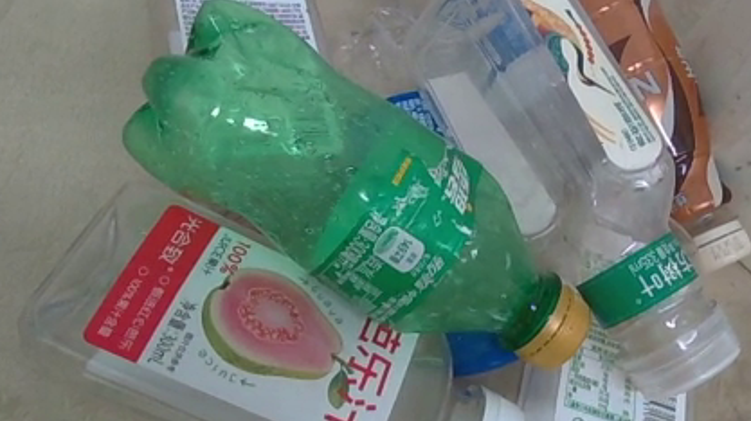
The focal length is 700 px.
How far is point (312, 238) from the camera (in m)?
0.21
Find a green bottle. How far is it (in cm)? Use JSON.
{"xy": [251, 126], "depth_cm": 19.6}
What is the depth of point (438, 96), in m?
0.27
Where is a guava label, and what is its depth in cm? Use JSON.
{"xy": [211, 312], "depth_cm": 21.5}
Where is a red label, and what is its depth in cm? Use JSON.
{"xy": [123, 326], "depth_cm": 20.5}
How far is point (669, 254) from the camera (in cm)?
24.3
